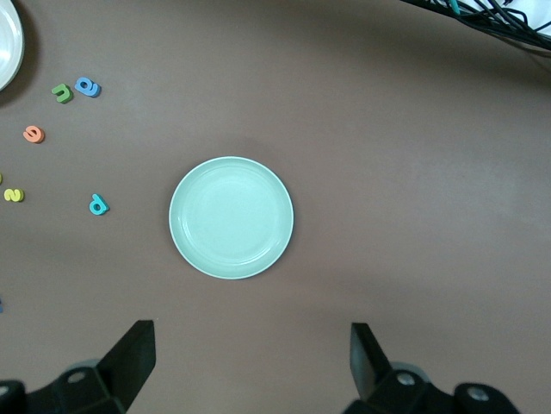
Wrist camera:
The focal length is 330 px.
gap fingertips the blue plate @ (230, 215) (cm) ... 39.9
